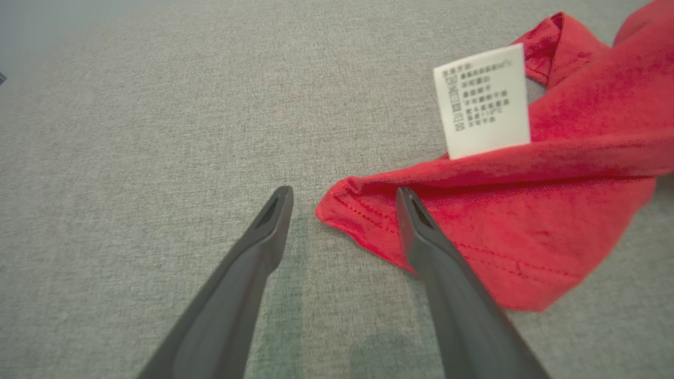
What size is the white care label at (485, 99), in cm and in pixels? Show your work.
True size ~ 3.2 cm
Edges: (476, 54), (495, 149)
Size in the image = sqrt((495 - 476)**2 + (149 - 54)**2) = 97 px
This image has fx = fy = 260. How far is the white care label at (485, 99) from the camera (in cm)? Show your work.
Distance = focal length * true size / size in the image = 260 * 3.2 / 97 = 8.6 cm
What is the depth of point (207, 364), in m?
0.051
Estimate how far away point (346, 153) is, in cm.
13.6
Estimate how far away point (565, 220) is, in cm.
9.2
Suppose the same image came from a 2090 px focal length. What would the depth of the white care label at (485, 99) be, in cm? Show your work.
Distance = focal length * true size / size in the image = 2090 * 3.2 / 97 = 68.9 cm
